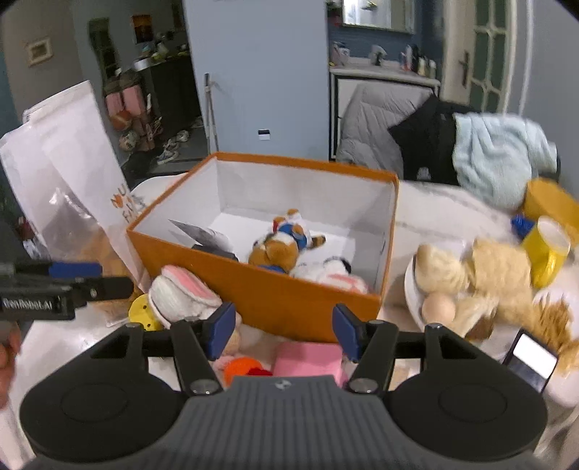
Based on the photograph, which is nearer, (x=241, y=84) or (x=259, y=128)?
(x=241, y=84)

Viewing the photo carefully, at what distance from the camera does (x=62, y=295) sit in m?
0.121

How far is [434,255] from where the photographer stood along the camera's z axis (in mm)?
292

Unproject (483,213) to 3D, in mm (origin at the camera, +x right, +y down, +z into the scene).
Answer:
(411, -64, 452)

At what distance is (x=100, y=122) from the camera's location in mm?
265

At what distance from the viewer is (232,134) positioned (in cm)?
186.6

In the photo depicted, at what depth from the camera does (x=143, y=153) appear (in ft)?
8.116

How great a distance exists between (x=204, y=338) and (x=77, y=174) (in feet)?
0.837

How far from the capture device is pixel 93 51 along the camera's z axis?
1.701m

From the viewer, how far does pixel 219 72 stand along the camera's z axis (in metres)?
1.538

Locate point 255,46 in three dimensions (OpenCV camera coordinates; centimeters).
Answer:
(-19.0, -126.5, 139.5)

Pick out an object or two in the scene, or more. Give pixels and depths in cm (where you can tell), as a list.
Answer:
- yellow cup [546,250]
- orange toy [242,365]: 24.5 cm
- phone [532,362]
- cream plush dog [489,278]: 29.3 cm
- yellow toy [141,315]: 28.8 cm
- white paper bag [72,174]: 21.3 cm

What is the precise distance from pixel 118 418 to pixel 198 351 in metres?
0.035

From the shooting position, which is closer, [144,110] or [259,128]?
[259,128]

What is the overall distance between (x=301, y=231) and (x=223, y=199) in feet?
0.651

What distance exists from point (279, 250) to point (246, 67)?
66.29 inches

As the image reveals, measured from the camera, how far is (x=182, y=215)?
0.389 meters

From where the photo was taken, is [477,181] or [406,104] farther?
[406,104]
